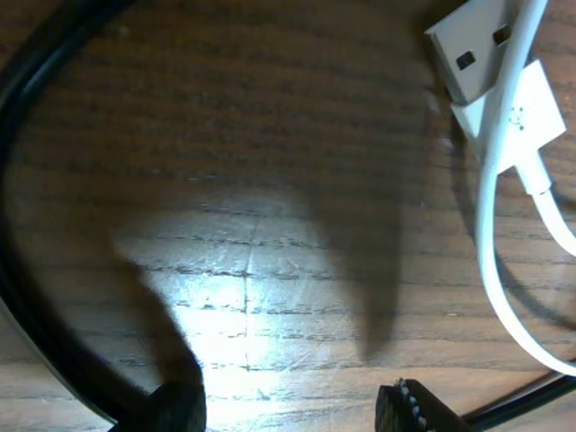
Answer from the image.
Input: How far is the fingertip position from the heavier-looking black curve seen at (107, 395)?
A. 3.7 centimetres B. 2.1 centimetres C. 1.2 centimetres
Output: A.
